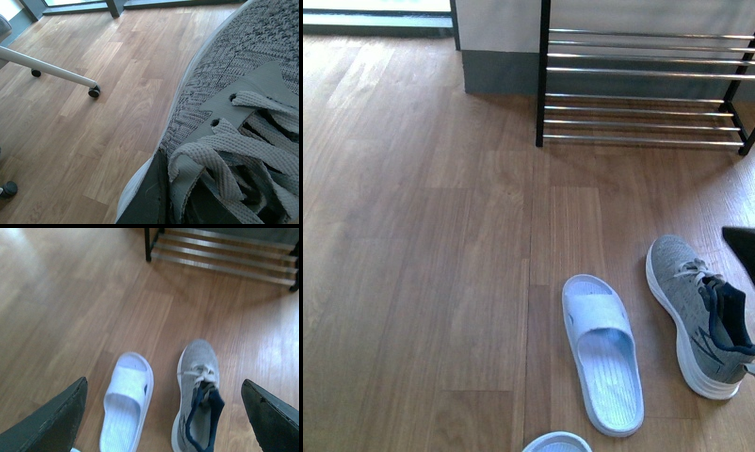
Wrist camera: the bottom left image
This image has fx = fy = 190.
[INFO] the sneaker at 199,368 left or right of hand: right
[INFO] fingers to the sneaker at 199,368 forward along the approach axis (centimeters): 24.5
